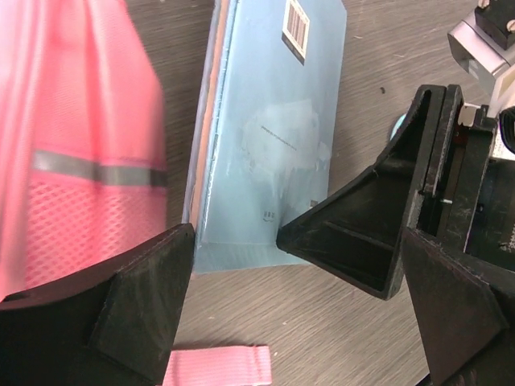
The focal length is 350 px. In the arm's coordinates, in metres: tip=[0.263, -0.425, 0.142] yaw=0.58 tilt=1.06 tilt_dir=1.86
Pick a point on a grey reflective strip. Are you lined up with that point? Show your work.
Grey reflective strip: at (116, 176)
Where the gripper would land if it went straight down: (225, 236)
Gap right in the picture ~ -0.072 m
Gap up in the picture ~ 0.028 m
Picture right, in the arm's axes = (cos(yaw), sin(yaw)) = (cos(0.58), sin(0.58)) = (0.836, 0.548)
Picture up, in the arm's axes = (-sin(yaw), cos(yaw)) = (-0.548, 0.836)
Move = gap right * picture right + gap up * picture up = -0.072 * (0.836, 0.548) + 0.028 * (-0.548, 0.836) = (-0.076, -0.016) m
Goal = tip + move = (0.263, -0.425) + (-0.076, -0.016) = (0.187, -0.441) m
Length of the move = sqrt((-0.076)**2 + (-0.016)**2) = 0.078 m
Lined up (within 0.02 m)? 0.078 >= 0.02, so no
